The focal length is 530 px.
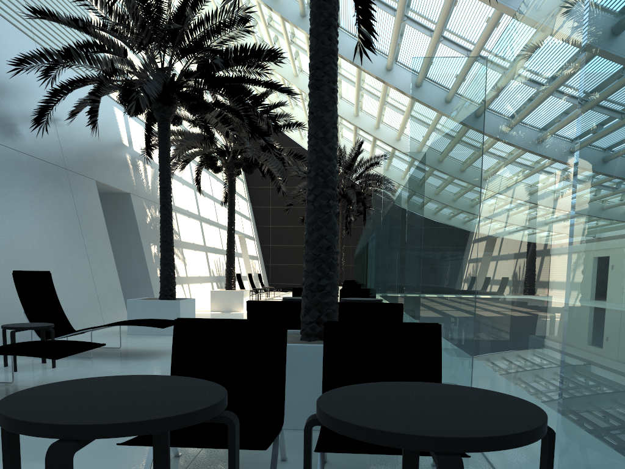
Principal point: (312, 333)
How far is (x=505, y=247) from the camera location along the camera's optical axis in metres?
3.11

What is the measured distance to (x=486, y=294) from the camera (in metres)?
3.50

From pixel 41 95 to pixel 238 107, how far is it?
4128 mm

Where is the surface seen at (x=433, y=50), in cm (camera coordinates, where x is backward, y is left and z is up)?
(-1269, -289, 675)

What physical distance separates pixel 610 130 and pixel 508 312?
2.16 meters

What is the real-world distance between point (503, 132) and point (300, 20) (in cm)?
1434

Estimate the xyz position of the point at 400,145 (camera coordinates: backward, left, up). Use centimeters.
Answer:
(-2123, -349, 749)

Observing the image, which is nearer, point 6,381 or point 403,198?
point 6,381

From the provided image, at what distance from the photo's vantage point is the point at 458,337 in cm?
383

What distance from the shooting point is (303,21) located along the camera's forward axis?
1518 centimetres

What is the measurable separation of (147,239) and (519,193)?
13.1 m

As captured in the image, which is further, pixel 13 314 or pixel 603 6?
pixel 13 314

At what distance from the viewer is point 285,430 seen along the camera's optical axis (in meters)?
3.98

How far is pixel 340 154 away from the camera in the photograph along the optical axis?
21.5 m

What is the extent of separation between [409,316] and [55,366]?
4.66 meters

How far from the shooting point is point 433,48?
1259 cm

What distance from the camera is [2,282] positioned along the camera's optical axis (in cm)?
811

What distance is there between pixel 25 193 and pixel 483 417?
9.79 meters

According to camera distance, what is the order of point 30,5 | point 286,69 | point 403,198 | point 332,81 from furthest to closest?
point 286,69
point 30,5
point 403,198
point 332,81

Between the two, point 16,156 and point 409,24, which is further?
point 409,24

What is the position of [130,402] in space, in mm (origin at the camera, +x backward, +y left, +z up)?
(-1601, 548, -206)

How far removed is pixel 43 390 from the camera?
174cm

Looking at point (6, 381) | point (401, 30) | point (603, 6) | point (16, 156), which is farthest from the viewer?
point (401, 30)
